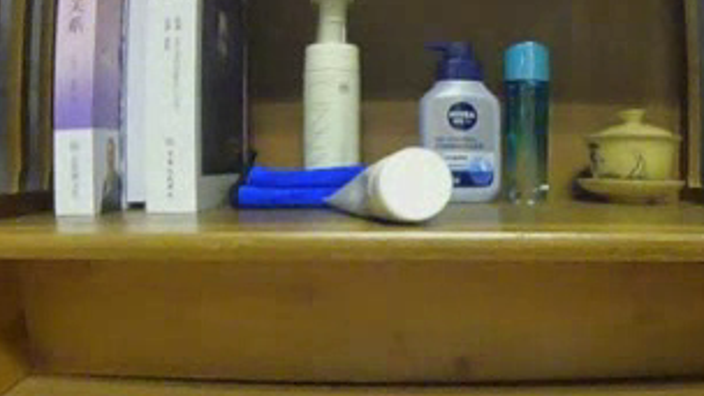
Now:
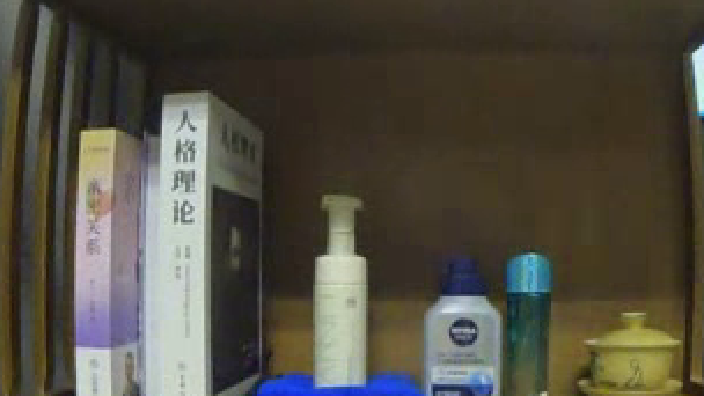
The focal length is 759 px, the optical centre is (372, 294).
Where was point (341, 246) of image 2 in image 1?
[332, 35]
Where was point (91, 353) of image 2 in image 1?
[71, 135]
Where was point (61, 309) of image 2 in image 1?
[38, 104]
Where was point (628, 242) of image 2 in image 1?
[622, 54]
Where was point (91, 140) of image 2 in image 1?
out of view
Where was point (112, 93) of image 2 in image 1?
out of view
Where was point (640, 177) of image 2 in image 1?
out of view
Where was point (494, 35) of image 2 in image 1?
out of view
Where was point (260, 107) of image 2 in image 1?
out of view
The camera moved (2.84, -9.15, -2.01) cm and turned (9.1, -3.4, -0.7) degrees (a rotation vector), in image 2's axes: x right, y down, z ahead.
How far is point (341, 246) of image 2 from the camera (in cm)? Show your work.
In image 1: (332, 35)
Lens distortion: too large to triangulate
Depth ≈ 61.6 cm
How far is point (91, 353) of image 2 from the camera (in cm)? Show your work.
In image 1: (71, 135)
Lens distortion: too large to triangulate
Depth ≈ 52.2 cm
